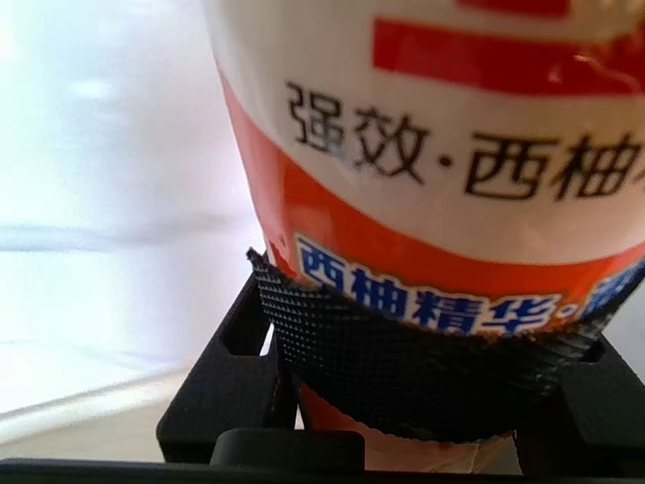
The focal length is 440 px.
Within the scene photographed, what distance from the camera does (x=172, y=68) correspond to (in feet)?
1.173

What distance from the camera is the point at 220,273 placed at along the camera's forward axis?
19.71 inches

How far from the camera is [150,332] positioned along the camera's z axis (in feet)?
1.728

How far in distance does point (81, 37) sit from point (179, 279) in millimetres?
248

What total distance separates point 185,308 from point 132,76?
26.3 cm

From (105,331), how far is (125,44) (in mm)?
313

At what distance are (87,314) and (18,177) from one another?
17.0 centimetres

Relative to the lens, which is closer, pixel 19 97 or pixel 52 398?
pixel 19 97

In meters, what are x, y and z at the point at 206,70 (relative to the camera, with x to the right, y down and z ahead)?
(-0.093, -0.138, 0.365)

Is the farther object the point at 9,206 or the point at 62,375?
the point at 62,375

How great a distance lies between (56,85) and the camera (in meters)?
0.342

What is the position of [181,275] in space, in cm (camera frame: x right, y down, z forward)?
(-15.1, 3.6, 48.8)

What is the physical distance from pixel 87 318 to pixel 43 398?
14.2 cm

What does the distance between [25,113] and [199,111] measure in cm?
12.5

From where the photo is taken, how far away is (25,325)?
46.9 cm

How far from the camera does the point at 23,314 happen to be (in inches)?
18.15

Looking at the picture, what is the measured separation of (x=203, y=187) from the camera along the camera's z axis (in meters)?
0.430

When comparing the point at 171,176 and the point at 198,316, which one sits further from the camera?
the point at 198,316

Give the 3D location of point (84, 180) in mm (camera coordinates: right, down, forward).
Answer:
(-202, -53, 393)

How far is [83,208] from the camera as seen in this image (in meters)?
0.408

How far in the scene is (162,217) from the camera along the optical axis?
1.432 ft
